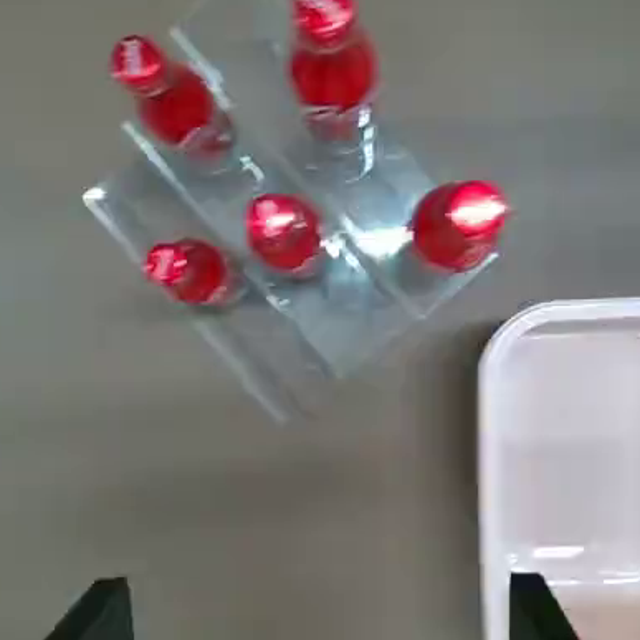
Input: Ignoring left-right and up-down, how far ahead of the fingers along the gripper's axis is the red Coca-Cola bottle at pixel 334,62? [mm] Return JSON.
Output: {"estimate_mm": 202}
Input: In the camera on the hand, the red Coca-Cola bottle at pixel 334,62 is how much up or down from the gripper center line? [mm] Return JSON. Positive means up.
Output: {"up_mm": 186}
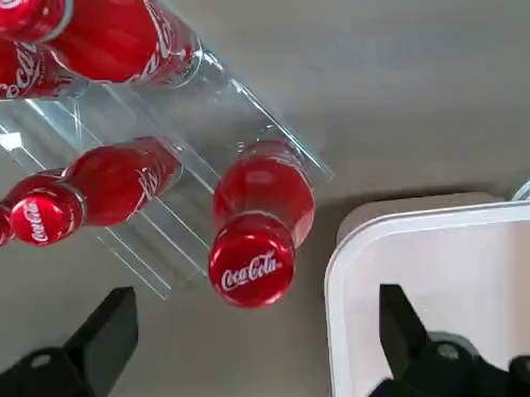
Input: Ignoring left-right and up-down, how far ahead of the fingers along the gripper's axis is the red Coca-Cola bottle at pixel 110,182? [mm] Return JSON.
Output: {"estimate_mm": 94}
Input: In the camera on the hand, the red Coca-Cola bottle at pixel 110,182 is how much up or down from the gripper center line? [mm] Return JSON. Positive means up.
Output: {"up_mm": 21}
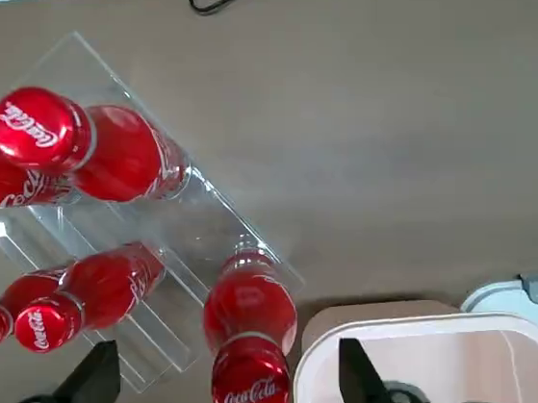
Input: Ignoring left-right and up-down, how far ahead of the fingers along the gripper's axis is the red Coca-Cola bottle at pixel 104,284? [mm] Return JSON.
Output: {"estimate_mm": 89}
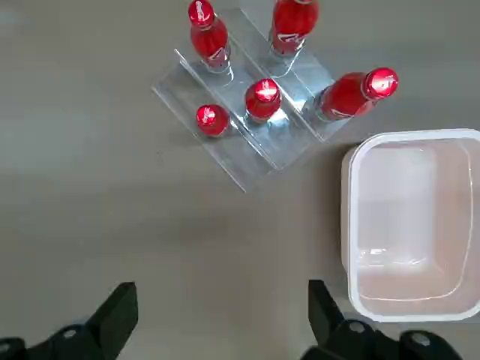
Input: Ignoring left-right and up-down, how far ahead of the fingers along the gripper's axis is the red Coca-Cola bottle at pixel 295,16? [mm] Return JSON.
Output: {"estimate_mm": 185}
